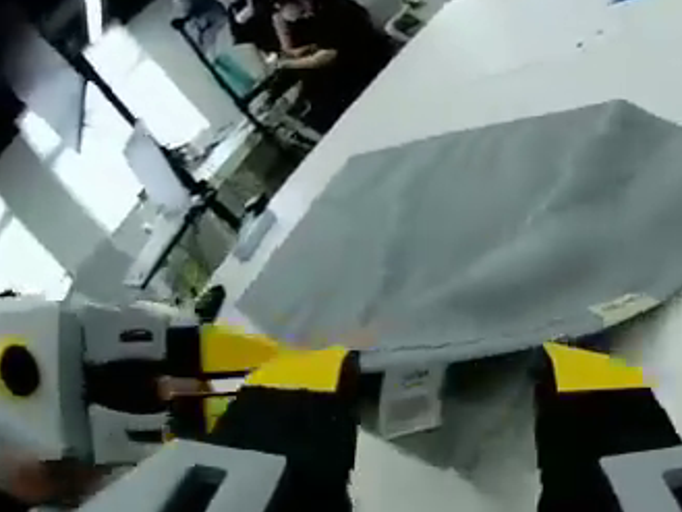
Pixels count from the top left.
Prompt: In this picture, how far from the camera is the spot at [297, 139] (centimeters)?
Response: approximately 261.0 cm

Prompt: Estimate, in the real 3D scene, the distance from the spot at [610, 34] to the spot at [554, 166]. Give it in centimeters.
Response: approximately 23.7 cm

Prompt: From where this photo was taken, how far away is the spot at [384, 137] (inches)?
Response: approximately 29.2 in

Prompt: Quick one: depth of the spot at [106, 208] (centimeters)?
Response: approximately 413.7 cm

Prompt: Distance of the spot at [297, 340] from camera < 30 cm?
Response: no

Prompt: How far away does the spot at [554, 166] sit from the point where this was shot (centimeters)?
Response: approximately 36.0 cm

